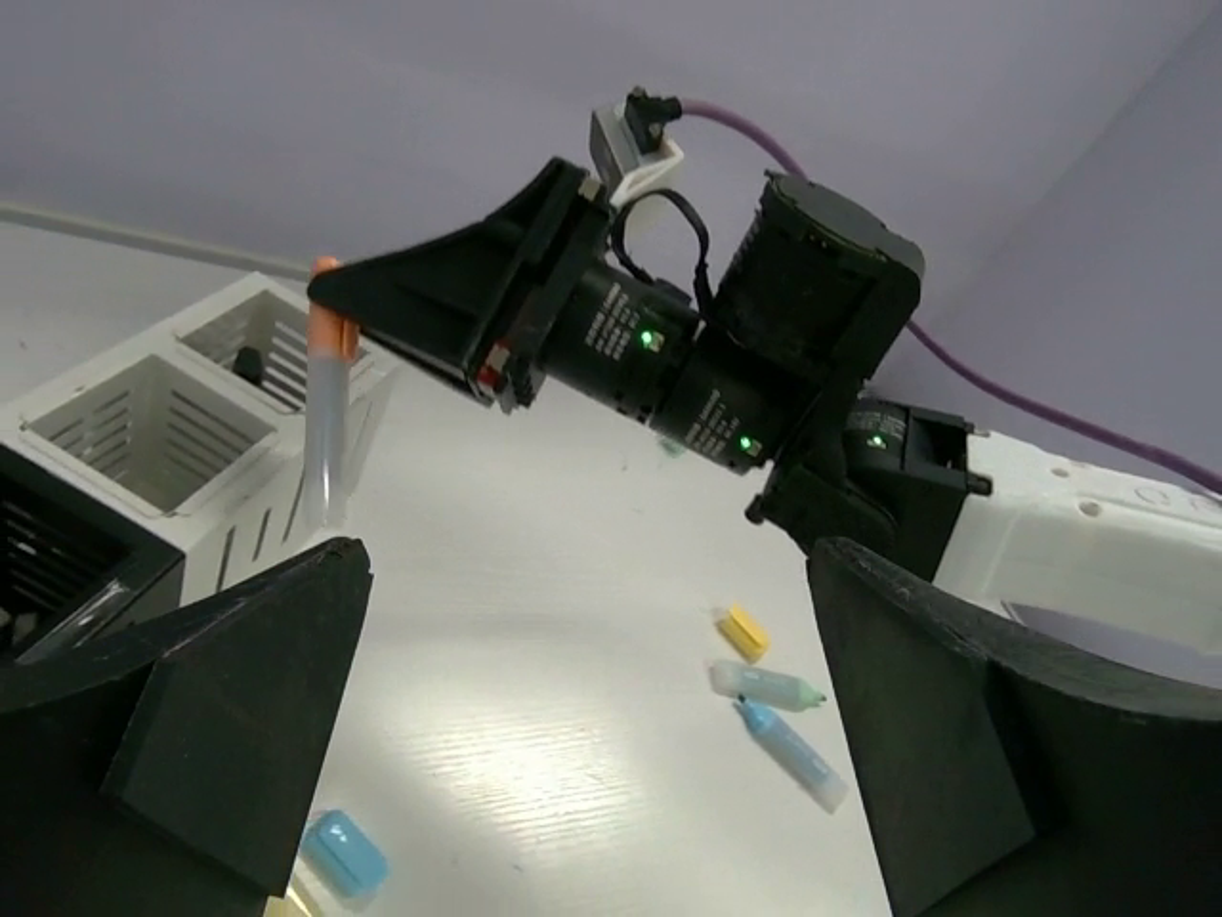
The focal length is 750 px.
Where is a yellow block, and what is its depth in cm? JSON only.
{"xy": [743, 629], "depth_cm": 60.6}
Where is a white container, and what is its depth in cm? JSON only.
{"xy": [191, 411], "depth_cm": 39.3}
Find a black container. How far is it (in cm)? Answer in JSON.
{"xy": [39, 554], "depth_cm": 32.6}
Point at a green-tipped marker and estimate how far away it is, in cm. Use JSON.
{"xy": [764, 684], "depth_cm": 58.0}
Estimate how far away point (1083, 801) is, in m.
0.064
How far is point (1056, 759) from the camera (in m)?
0.067
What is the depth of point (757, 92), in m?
0.712
